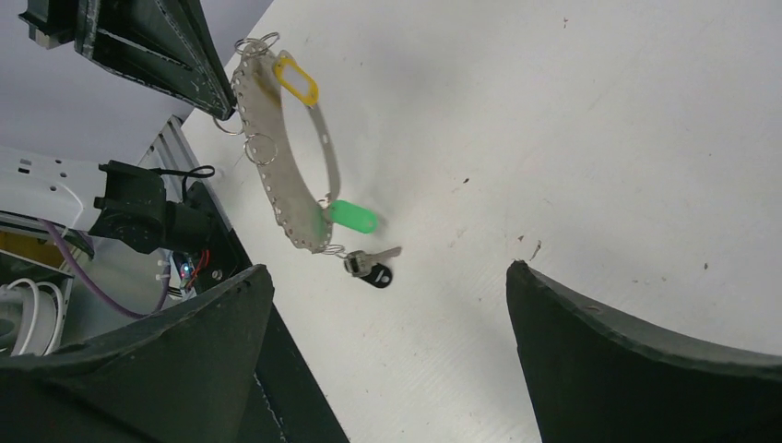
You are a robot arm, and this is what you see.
Of the two ends of the x-interval covering the green tag at [352, 218] and the white power strip, which, left or right, is set by the green tag at [352, 218]?
Right
Is more or less of the white power strip found on the photo's right half than on its left half?
Less
